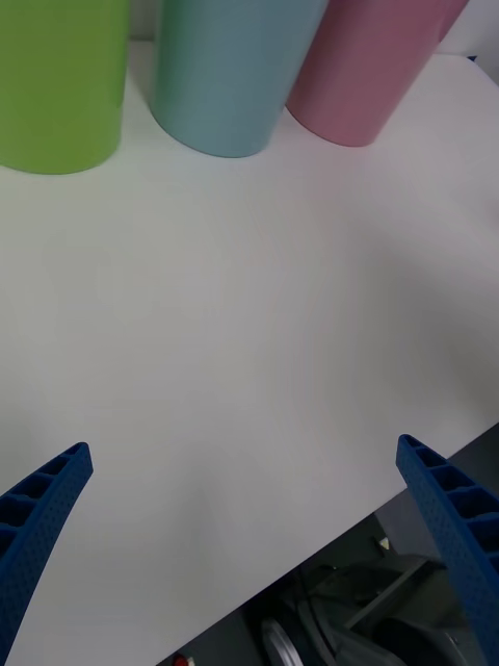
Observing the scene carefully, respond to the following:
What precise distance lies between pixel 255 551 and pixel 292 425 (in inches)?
3.80

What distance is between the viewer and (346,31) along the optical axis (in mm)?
438

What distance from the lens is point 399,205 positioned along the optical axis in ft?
1.71

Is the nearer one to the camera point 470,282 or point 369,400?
point 369,400

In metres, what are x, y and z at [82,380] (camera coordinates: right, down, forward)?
(-0.119, 0.033, 0.294)

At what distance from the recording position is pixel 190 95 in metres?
0.40

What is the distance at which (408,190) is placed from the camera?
1.784 ft

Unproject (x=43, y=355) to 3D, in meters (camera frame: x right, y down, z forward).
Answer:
(-0.148, 0.015, 0.293)

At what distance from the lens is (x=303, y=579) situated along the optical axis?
2.288 ft

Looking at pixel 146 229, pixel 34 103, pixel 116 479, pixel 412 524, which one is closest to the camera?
pixel 116 479

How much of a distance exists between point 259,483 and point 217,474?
0.03 m

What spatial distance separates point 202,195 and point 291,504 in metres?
0.31

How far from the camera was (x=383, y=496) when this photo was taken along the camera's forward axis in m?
0.33

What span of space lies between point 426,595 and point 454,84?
842 millimetres

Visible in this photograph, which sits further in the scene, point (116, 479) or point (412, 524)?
point (412, 524)

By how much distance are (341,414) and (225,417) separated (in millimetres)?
104

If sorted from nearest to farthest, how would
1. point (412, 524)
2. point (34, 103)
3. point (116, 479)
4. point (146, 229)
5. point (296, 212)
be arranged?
point (116, 479), point (34, 103), point (146, 229), point (296, 212), point (412, 524)

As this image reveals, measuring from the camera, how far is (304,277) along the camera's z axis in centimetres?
41.0

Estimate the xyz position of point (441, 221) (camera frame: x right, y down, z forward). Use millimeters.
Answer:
(254, -150, 535)

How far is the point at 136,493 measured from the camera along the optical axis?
0.890ft

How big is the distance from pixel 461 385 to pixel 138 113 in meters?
0.45

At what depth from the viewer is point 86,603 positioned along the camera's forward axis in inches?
9.29
